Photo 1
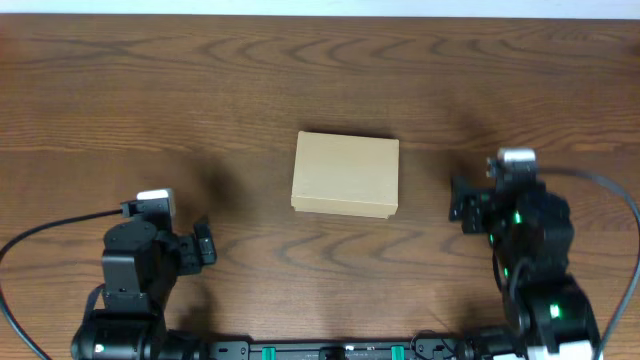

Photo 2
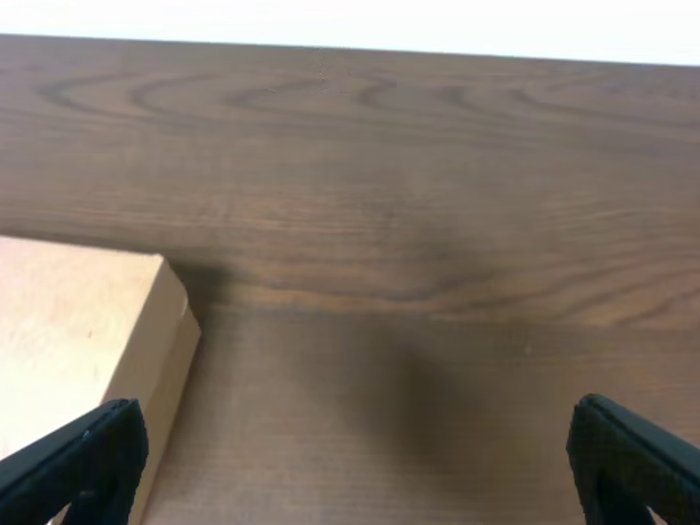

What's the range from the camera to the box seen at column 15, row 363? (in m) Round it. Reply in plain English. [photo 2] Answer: The depth of the box seen at column 15, row 363 is 0.22 m.
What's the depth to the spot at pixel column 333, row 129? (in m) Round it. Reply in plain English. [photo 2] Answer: The depth of the spot at pixel column 333, row 129 is 0.47 m.
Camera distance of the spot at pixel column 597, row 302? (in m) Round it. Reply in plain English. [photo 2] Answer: The distance between the lens and the spot at pixel column 597, row 302 is 0.37 m.
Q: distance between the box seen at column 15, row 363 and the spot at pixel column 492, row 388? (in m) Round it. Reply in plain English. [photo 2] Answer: The actual distance between the box seen at column 15, row 363 and the spot at pixel column 492, row 388 is close to 0.28 m.
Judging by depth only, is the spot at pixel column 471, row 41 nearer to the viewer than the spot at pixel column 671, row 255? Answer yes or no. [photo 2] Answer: No
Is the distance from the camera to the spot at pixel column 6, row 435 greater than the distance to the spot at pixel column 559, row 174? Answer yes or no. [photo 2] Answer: No
